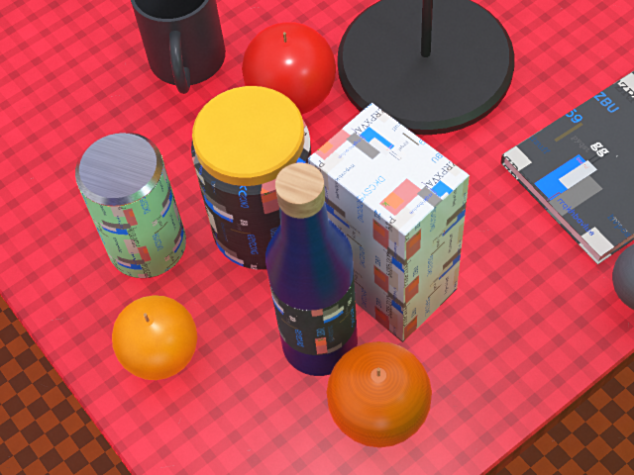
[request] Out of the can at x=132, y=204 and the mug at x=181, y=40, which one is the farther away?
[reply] mug
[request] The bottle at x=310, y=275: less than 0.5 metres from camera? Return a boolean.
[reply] false
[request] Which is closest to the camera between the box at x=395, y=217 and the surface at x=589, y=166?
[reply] box at x=395, y=217
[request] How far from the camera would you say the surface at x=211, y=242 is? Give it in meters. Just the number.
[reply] 0.955
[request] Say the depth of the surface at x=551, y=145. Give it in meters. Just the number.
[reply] 0.968
